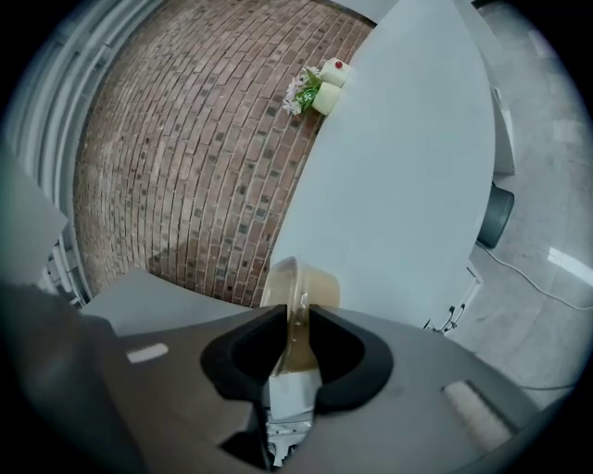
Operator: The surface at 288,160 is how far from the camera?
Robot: ~21.2 inches
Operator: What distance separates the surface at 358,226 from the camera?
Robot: ~5.2 inches
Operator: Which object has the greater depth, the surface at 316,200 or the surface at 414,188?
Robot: The surface at 316,200
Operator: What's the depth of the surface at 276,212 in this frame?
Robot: ~23.6 inches
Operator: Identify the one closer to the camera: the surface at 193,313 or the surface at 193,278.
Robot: The surface at 193,313
